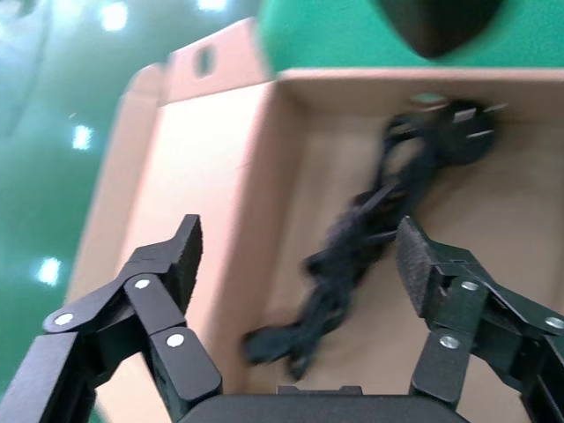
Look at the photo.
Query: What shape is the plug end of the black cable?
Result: Rounded, with prongs
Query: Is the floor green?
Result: Yes, the floor is green.
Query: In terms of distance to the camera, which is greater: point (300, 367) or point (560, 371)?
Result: That would be point (300, 367).
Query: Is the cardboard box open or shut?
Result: The cardboard box is open.
